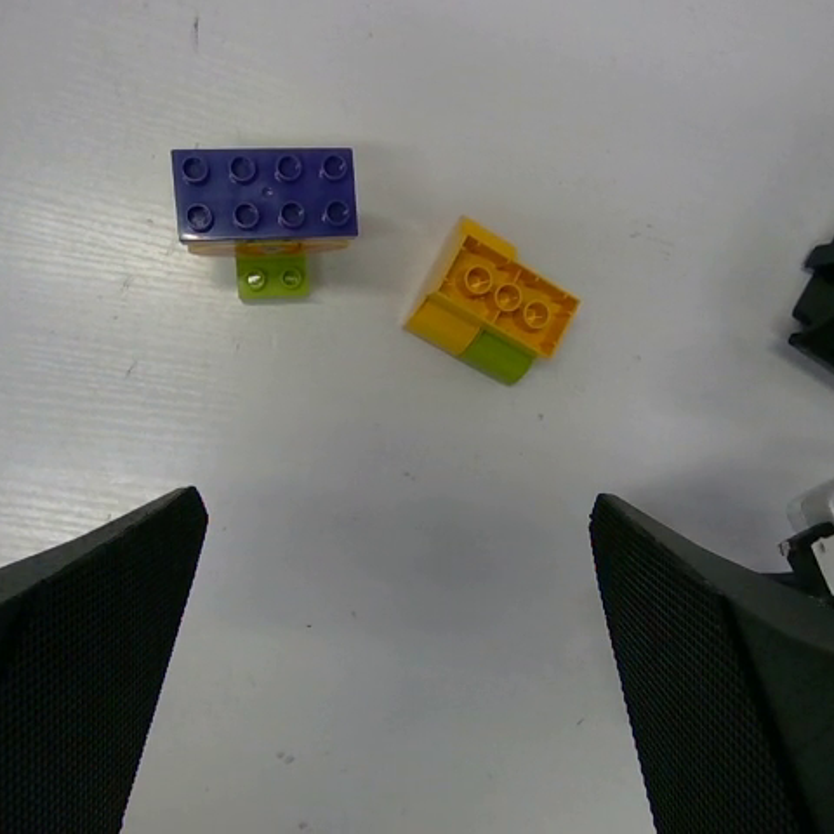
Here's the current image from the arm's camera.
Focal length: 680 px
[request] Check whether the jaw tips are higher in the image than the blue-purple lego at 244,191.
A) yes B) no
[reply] B)
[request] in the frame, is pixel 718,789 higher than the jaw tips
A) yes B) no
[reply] B)
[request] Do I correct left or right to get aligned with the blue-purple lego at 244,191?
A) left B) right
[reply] A)
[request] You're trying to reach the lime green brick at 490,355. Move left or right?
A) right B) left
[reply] A)
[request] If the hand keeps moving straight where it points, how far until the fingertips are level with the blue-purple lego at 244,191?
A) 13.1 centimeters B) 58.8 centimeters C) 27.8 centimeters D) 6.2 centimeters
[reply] A)
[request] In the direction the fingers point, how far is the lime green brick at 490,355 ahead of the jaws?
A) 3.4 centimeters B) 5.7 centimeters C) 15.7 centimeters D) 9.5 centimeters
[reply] C)
